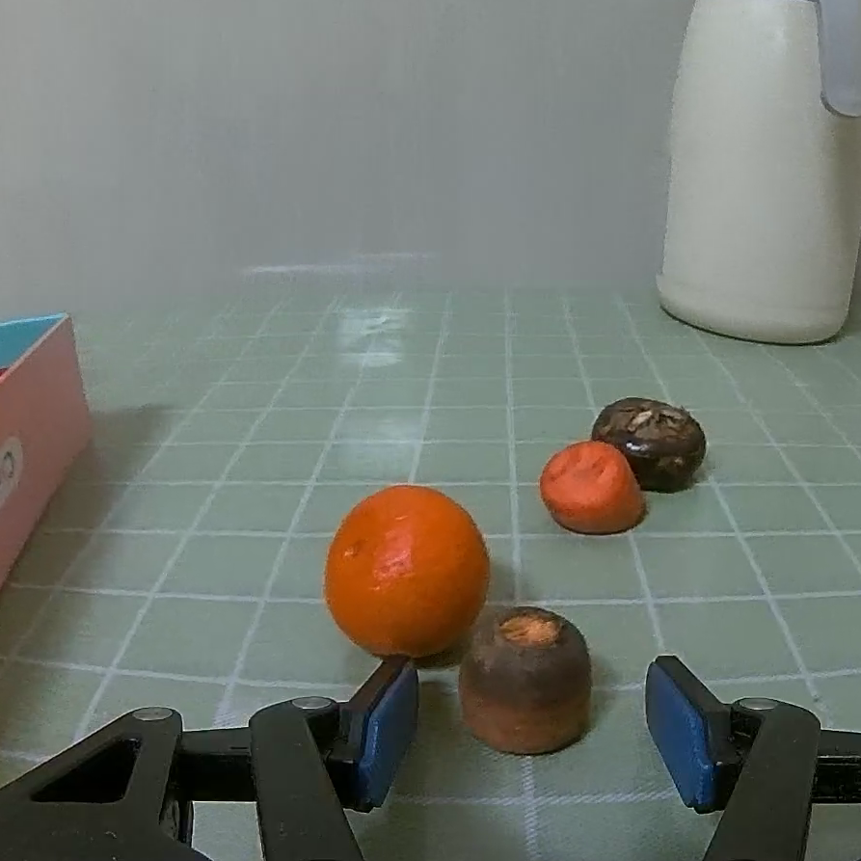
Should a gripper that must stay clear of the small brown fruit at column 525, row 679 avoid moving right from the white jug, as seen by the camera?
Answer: no
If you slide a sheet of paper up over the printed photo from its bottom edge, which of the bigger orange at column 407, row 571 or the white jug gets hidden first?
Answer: the bigger orange
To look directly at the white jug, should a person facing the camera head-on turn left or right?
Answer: left
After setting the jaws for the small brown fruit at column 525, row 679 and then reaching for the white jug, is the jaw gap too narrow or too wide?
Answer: too narrow
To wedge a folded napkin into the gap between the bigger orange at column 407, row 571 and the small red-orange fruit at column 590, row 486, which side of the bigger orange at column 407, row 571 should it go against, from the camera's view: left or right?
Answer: right
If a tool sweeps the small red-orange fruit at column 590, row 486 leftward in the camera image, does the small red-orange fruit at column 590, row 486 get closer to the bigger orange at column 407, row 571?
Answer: yes
